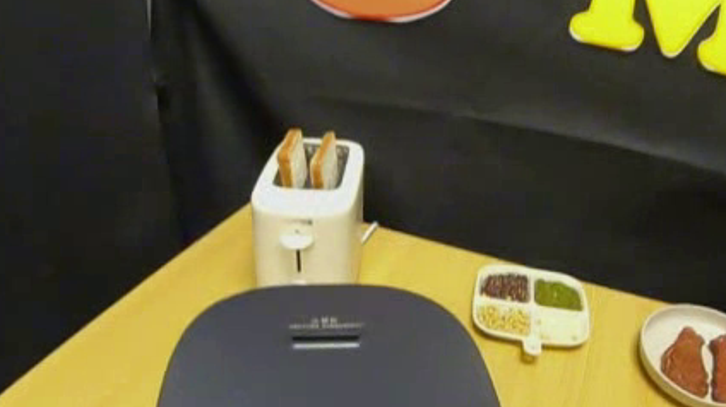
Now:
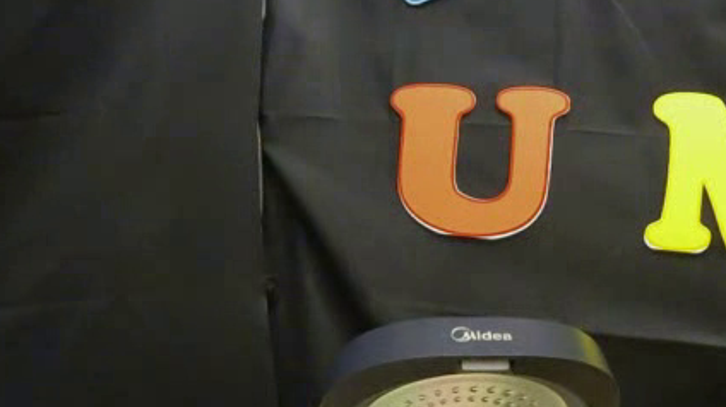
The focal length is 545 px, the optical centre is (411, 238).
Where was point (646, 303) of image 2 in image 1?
[568, 99]
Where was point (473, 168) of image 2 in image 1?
out of view
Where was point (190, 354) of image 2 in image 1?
[81, 170]
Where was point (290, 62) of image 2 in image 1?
out of view
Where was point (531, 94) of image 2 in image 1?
out of view
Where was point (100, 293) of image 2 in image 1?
out of view
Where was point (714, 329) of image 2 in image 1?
[641, 139]
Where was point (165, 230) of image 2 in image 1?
[46, 39]
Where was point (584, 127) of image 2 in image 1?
out of view
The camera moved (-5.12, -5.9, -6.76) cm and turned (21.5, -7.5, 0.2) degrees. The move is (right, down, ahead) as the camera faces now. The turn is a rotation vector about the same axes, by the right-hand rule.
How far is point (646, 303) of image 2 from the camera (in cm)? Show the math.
Same point in image 1: (568, 99)
Lens distortion: too large to triangulate
Estimated depth: about 82.9 cm
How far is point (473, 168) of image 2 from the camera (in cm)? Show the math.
Same point in image 1: out of view, so can't triangulate
Estimated depth: about 94.3 cm
